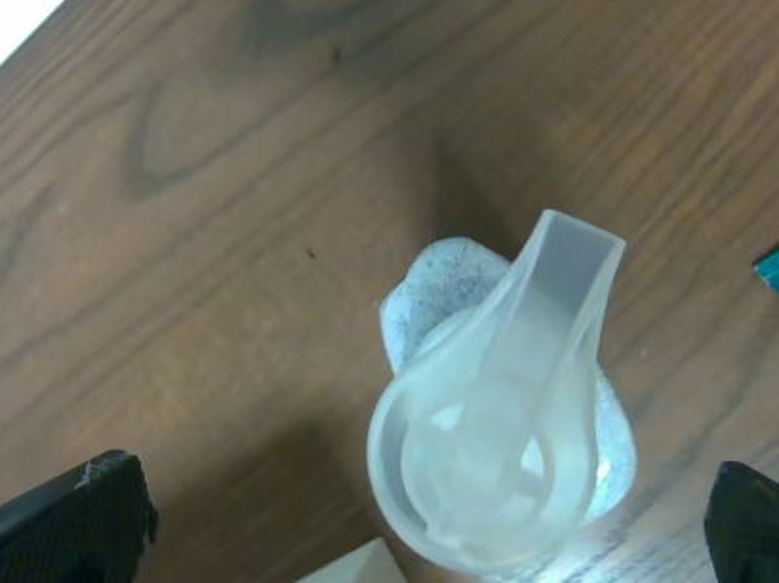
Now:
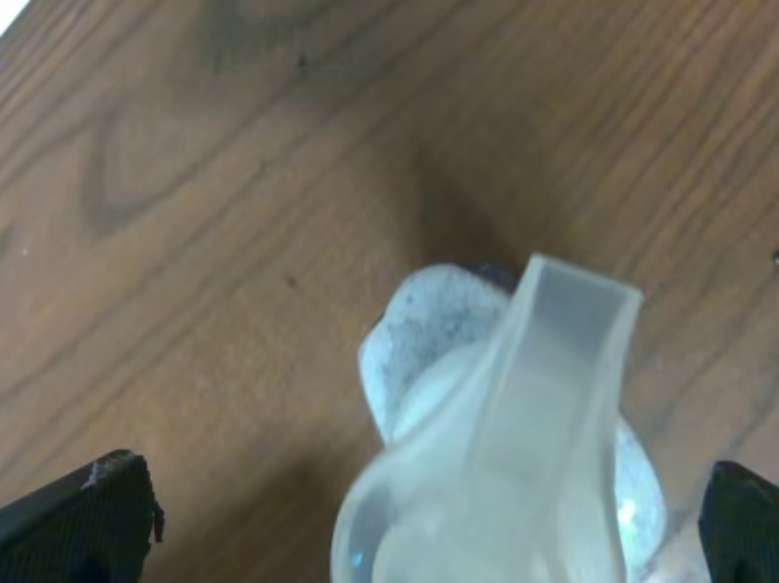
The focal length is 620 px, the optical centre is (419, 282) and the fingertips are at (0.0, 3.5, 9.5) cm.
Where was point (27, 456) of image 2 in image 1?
[51, 399]
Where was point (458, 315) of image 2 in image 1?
[471, 280]
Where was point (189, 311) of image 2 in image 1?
[214, 274]
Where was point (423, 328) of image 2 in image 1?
[440, 289]
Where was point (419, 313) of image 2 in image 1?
[438, 276]
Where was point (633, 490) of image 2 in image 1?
[609, 445]
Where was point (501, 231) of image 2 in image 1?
[510, 220]
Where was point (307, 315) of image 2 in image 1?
[324, 286]
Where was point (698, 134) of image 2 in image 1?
[693, 147]
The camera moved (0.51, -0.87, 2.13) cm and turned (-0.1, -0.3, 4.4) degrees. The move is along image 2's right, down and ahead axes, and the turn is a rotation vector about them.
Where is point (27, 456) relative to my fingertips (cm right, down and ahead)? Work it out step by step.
Match in image 1: (51, 399)
Lens distortion: small
Corrected for the turn = (51, 399) rotated by (0.1, 0.3, -4.4) degrees = (65, 425)
Disparity in x = 65 − 27 = 38 px
Pixels from centre = 65 − 419 = -354 px
Depth = (focal length × move right − pixels from centre × move ahead) / disparity = (620 × 0.51 − (-354) × 2.13) / 38 = (316.2 − (-754.02)) / 38 = 1070.22 / 38 = 28.2 cm
Right of the camera ≈ -18.0 cm
Down from the camera ≈ 8.0 cm
From the fingertips = (right, down, depth) − fingertips = (-18.0, 8.0, 28.2) − (0.0, 3.5, 9.5) = (-18.0, 4.5, 18.7) cm
Between the fingers? no
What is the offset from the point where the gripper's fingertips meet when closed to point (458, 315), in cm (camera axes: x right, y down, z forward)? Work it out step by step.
Match in image 1: (471, 280)
Lens distortion: small
Corrected for the turn = (471, 280) rotated by (0.1, 0.3, -4.4) degrees = (474, 275)
Disparity in y = 275 − 315 = -40 px
Pixels from centre = 275 − 282 = -7 px
Depth = (focal length × move down − pixels from centre × move ahead) / disparity = (620 × (-0.87) − (-7) × 2.13) / (-40) = (-539.4 − (-14.91)) / (-40) = -524.49 / (-40) = 13.1 cm
Right of the camera = (x − centre x) × depth / focal length = (458 − 419) × 13.1 / 620 = 0.8 cm
Down from the camera = (y − centre y) × depth / focal length = (315 − 282) × 13.1 / 620 = 0.7 cm
From the fingertips = (right, down, depth) − fingertips = (0.8, 0.7, 13.1) − (0.0, 3.5, 9.5) = (0.8, -2.8, 3.6) cm
Between the fingers? no
